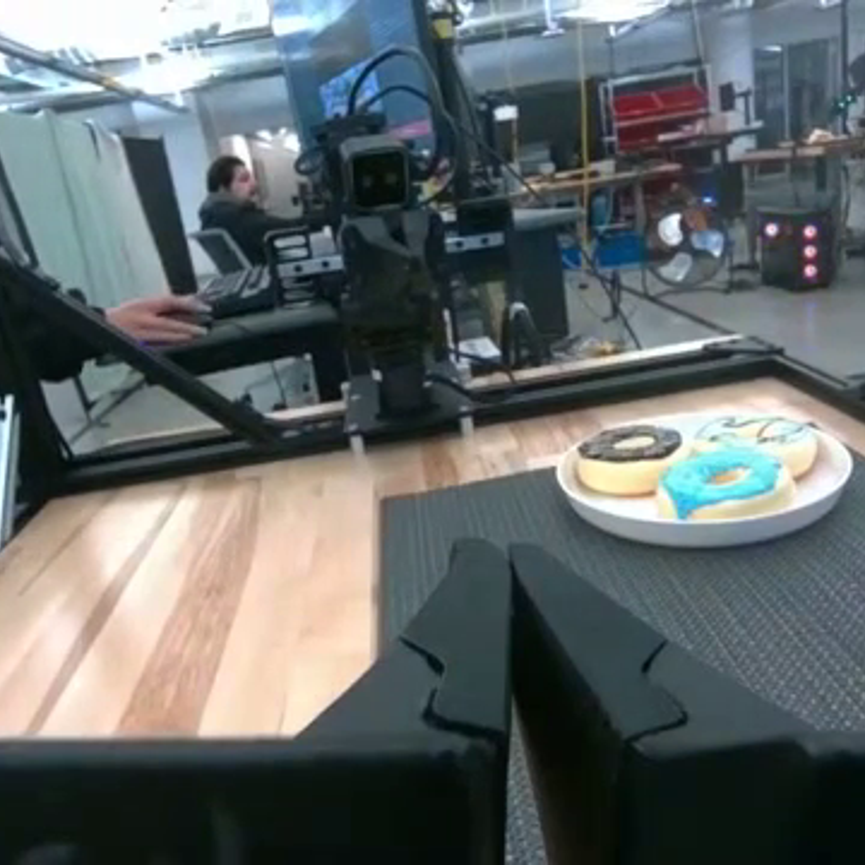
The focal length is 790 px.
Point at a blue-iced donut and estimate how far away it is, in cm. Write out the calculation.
Location: (729, 484)
Endpoints: (658, 489), (792, 479)
Size in the image = √((792 − 658)² + (489 − 479)²) = 134 px
Physical size ≈ 8.1 cm
Depth = focal length × physical size ÷ size in the image = 790 × 8.1 ÷ 134 = 47.8 cm
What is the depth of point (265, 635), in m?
0.458
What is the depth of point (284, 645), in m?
0.444
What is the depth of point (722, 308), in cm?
385.4
